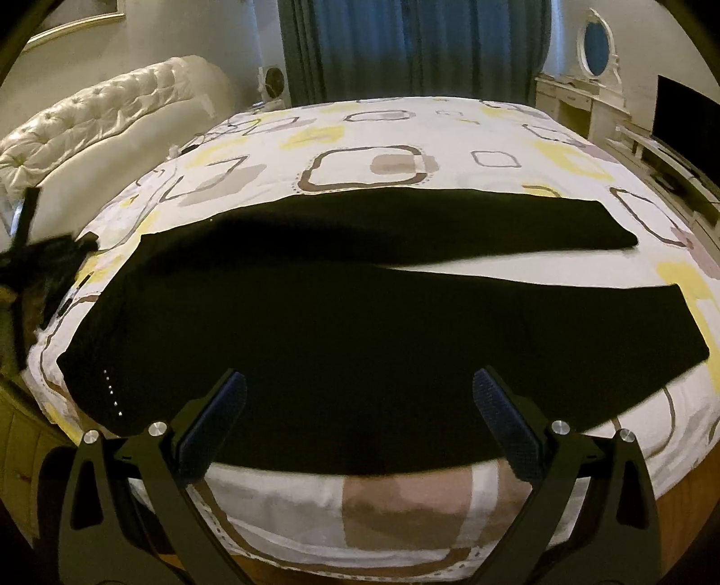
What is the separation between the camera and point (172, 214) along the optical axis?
49.9 centimetres

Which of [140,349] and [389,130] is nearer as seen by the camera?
[140,349]

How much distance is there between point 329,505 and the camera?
0.148 m

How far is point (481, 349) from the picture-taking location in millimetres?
205

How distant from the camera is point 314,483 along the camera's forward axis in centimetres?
15.6

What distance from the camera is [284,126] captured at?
0.937 m

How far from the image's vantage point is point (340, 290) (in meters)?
0.263

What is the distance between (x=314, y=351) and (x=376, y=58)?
9.929 feet

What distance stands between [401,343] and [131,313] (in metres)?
0.331

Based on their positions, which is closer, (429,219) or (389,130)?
(429,219)

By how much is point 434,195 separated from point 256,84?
2.555 m

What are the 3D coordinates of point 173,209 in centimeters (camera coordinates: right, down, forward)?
(-43.7, -19.4, 52.1)

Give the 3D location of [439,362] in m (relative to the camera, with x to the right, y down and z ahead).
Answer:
(0.061, 0.054, 0.204)

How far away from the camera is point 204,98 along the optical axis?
111.1 cm

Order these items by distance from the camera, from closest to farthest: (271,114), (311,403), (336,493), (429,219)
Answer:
1. (336,493)
2. (311,403)
3. (429,219)
4. (271,114)

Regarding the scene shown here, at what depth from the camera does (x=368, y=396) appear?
19.2 centimetres

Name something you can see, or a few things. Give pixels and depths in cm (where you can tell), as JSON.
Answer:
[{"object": "TV", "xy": [689, 117]}, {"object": "padded headboard", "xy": [99, 117]}, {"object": "patterned bedspread", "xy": [369, 135], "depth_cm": 67.8}]

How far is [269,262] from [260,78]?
2.603 metres
